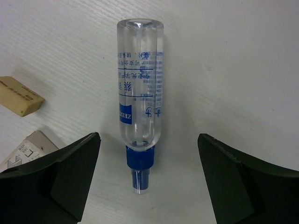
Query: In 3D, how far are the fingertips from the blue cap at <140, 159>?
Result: 20 mm from the fingertips.
